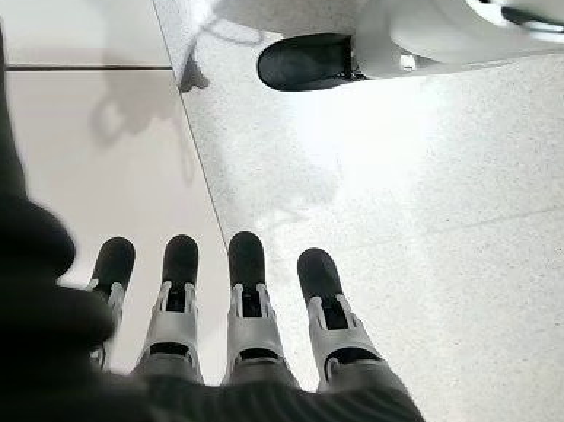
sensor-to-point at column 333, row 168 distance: 61 cm
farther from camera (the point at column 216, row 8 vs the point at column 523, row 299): the point at column 523, row 299
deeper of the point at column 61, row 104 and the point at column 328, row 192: the point at column 328, row 192
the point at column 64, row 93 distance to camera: 23 cm
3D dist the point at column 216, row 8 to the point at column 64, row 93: 36 cm
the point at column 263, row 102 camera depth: 58 cm
